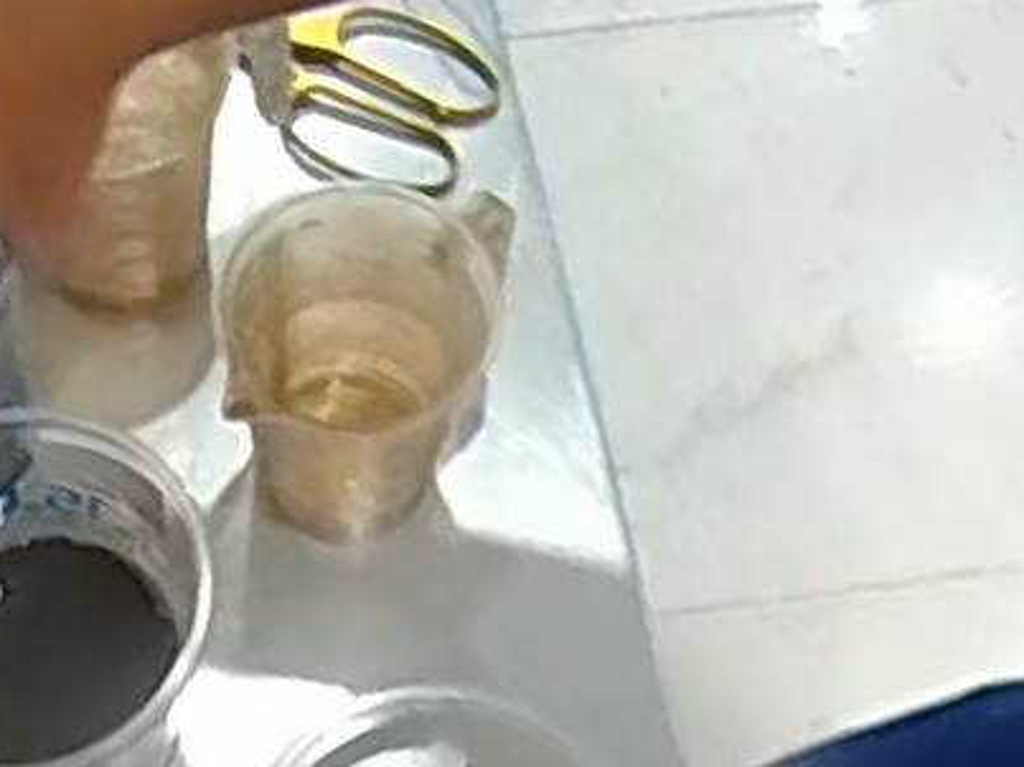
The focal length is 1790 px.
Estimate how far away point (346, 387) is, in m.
0.604
